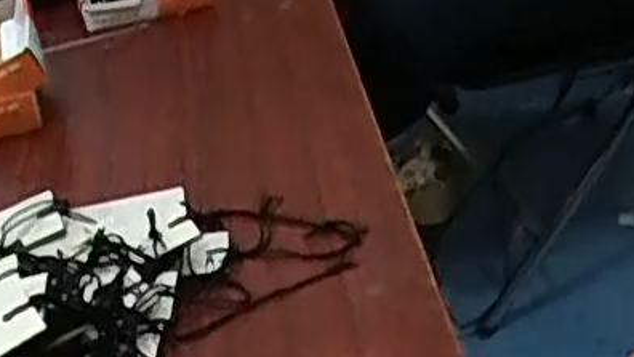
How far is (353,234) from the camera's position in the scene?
0.569 meters

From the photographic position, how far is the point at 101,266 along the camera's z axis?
1.683 feet

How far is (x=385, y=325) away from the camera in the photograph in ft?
1.674

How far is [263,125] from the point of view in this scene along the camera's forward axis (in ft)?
2.180

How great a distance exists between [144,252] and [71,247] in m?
0.042

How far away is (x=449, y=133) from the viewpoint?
178.3 centimetres

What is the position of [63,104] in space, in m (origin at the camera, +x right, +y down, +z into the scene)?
(-0.194, -0.057, 0.728)

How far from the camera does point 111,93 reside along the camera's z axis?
0.752 metres

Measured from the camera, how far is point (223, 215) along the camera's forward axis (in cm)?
58.8

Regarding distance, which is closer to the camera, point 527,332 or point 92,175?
point 92,175

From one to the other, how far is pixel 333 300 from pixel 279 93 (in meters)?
0.217

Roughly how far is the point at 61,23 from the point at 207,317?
44.6cm

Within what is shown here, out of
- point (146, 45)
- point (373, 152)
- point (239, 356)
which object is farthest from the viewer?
point (146, 45)

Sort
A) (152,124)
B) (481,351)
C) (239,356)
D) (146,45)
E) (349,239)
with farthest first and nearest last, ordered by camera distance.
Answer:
(481,351)
(146,45)
(152,124)
(349,239)
(239,356)

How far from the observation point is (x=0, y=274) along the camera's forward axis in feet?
1.595

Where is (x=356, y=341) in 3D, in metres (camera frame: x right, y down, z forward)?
(0.020, 0.085, 0.500)

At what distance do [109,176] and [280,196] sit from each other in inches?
5.35

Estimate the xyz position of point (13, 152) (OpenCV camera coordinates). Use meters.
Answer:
(-0.225, -0.019, 0.700)

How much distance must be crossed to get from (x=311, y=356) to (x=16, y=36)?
1.250ft

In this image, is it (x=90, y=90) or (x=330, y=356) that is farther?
(x=90, y=90)

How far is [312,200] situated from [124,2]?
32.6 centimetres

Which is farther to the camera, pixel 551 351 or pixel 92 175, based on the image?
pixel 551 351

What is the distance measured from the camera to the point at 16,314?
0.411 metres
